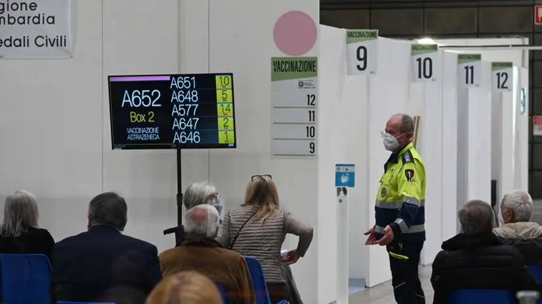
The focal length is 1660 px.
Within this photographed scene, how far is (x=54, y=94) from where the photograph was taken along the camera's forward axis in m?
13.7

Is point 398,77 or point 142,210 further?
point 398,77

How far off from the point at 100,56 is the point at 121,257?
6396 mm

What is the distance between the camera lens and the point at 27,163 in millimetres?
13922

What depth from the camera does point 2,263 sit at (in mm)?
9109

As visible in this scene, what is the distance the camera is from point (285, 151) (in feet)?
42.2

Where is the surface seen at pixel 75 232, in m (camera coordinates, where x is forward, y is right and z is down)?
(13.92, -1.64, 0.67)

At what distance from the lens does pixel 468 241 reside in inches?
294

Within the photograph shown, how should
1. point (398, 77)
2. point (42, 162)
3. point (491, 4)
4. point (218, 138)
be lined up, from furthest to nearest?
point (491, 4), point (398, 77), point (42, 162), point (218, 138)

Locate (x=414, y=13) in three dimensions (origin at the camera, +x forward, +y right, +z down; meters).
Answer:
(33.00, 2.85, -2.76)

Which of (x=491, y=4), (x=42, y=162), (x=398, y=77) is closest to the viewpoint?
(x=42, y=162)

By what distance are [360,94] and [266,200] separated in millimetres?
5975

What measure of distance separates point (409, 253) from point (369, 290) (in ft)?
16.2

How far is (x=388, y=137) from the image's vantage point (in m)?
10.7

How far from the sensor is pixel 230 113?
11.7 m

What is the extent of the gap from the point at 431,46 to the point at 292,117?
4.53m

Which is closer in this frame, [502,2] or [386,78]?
[386,78]

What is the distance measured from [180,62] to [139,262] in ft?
20.2

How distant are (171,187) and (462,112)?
7513mm

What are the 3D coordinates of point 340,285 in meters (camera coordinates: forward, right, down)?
(12.30, 0.51, 0.99)

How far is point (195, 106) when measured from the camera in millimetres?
11781

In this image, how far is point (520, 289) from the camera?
7316 millimetres
